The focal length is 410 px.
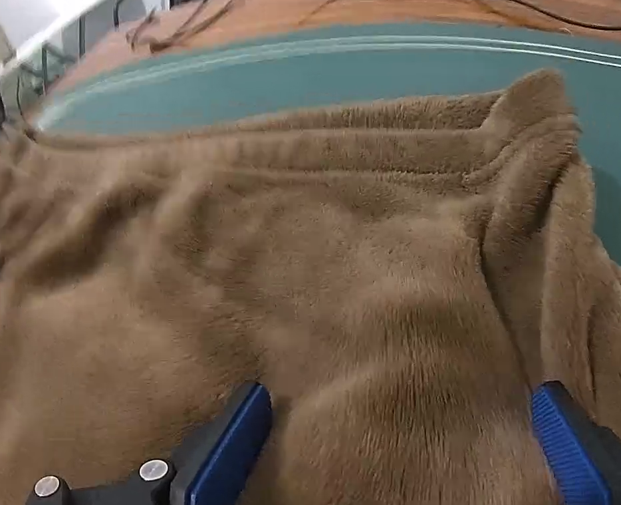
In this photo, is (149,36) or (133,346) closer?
(133,346)

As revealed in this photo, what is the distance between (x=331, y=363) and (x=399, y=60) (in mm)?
251

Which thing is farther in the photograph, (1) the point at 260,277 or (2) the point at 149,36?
(2) the point at 149,36

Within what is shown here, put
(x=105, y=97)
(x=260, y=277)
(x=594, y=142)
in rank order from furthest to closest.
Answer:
(x=105, y=97), (x=594, y=142), (x=260, y=277)

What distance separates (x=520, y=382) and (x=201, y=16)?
58.5 cm

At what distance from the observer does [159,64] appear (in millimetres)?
416

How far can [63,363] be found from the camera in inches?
5.53

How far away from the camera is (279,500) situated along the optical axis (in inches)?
3.78

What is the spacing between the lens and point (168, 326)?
0.143 metres

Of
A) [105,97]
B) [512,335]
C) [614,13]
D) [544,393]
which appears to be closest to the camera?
[544,393]

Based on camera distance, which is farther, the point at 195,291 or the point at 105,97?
the point at 105,97

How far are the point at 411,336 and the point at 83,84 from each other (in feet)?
1.910

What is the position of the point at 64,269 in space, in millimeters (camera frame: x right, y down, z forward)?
(-126, 6, 178)

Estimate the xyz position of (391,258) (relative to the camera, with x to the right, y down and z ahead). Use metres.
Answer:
(0.027, 0.002, 0.135)

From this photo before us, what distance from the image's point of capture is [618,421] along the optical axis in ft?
0.267

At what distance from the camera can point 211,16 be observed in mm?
479

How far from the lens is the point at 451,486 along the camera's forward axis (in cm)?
8.9

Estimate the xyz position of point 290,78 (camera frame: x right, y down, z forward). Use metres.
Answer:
(-0.021, -0.136, 0.303)

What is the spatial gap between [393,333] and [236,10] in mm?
505

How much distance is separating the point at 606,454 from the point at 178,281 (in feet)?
0.488

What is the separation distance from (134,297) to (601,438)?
163 millimetres

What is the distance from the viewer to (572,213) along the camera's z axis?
11.1cm

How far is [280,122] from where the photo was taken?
0.636 feet
